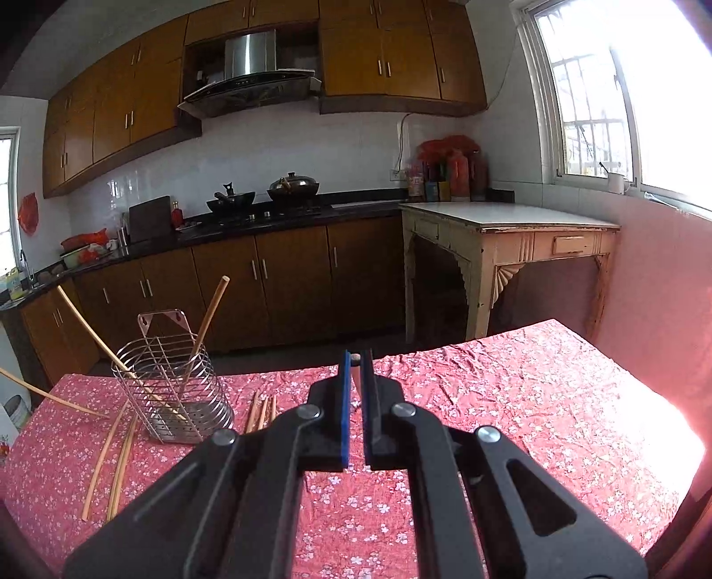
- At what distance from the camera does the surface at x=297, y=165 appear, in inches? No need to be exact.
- 69 inches.
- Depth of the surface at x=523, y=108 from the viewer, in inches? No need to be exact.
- 44 inches.
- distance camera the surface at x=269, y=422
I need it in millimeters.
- 334 millimeters.
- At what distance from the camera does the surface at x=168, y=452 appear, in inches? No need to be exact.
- 10 inches.
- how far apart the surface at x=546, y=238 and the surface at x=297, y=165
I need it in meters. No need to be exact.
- 1.62 meters.
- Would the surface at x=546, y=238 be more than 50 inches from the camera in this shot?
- Nope.
